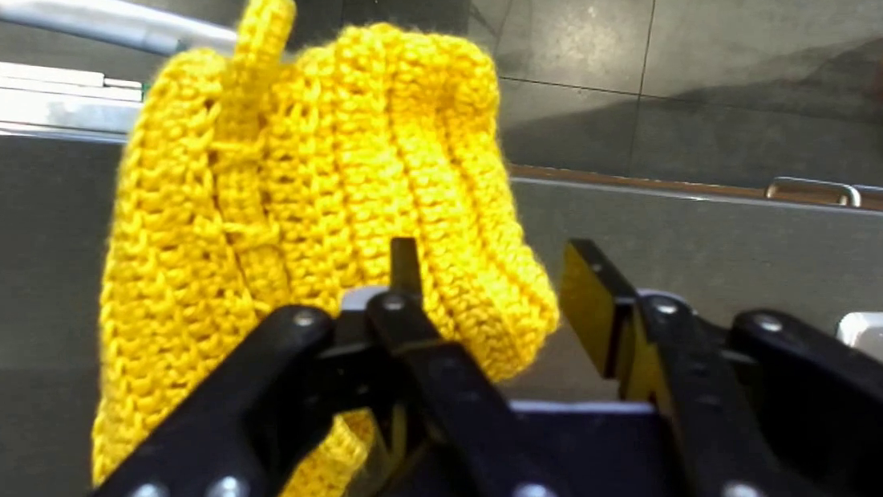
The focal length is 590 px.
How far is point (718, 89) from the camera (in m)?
1.229
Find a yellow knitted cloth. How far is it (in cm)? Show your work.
Position in the image: (316, 156)
Endpoints: (108, 253), (499, 152)
Size in the image = √((499 - 108)² + (253 - 152)²) = 404 px
Real size ≈ 14.2 cm
Depth = focal length × real size / size in the image = 590 × 14.2 / 404 = 20.7 cm
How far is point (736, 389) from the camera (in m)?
0.093
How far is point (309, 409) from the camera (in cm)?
11.4
